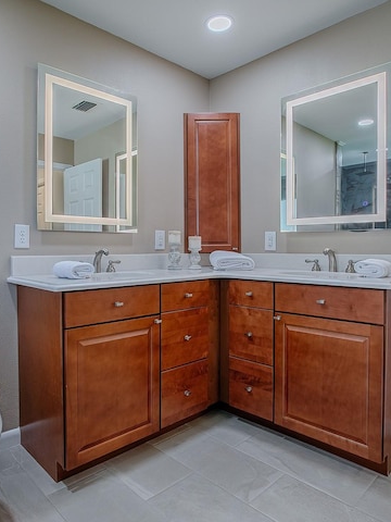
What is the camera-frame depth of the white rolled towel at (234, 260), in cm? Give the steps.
Edge pixels: (209, 260), (253, 260)
True size across the view ≈ 28.2 cm
Apparent size = 253 − 209 = 44 px
Focal length ≈ 380 px
Distance = focal length × true size / apparent size = 380 × 28.2 / 44 = 243.5 cm
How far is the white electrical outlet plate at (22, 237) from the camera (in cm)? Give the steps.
Edge pixels: (21, 224), (21, 249)
True size across the view ≈ 13.1 cm
Apparent size = 249 − 224 = 25 px
Distance = focal length × true size / apparent size = 380 × 13.1 / 25 = 199.1 cm
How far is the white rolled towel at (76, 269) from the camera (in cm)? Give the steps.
Edge pixels: (52, 270), (94, 270)
True size across the view ≈ 19.9 cm
Apparent size = 94 − 52 = 42 px
Distance = focal length × true size / apparent size = 380 × 19.9 / 42 = 180.0 cm
